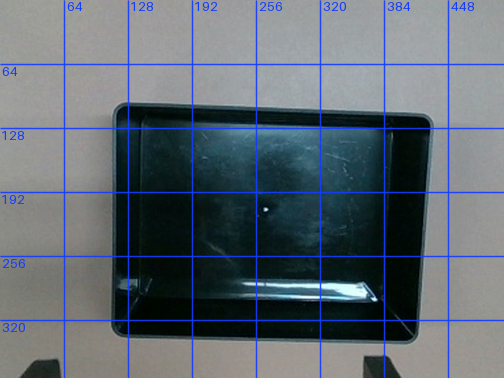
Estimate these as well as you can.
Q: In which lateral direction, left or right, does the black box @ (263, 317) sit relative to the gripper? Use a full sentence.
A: To line up with the black box @ (263, 317), the gripper must shift right.
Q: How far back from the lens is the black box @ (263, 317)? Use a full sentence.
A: The photo places the black box @ (263, 317) at a depth of 58.9 cm.
